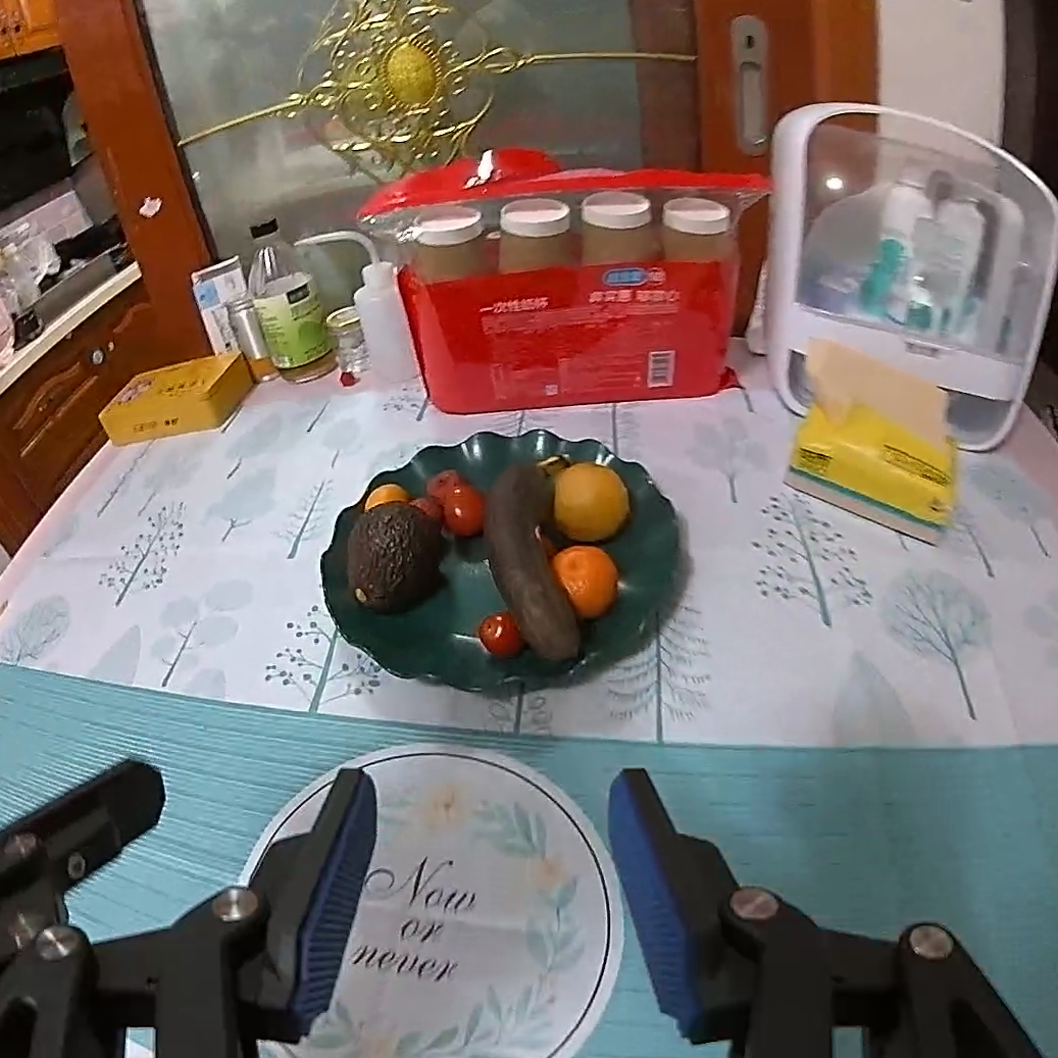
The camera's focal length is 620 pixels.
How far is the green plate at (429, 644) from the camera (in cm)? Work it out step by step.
Actual span ≈ 23.9 cm
Opposite edges: (320, 565), (678, 558)
Span in the image = √((678 - 320)² + (565 - 558)²) = 358 px
Distance = focal length · actual span / span in the image = 620 · 23.9 / 358 = 41.4 cm
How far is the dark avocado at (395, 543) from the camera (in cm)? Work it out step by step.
Actual span ≈ 6.8 cm
Opposite edges: (395, 503), (395, 610)
Span in the image = 610 - 503 = 107 px
Distance = focal length · actual span / span in the image = 620 · 6.8 / 107 = 39.4 cm
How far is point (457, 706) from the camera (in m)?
0.36
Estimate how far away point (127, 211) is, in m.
0.58
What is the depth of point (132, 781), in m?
0.12
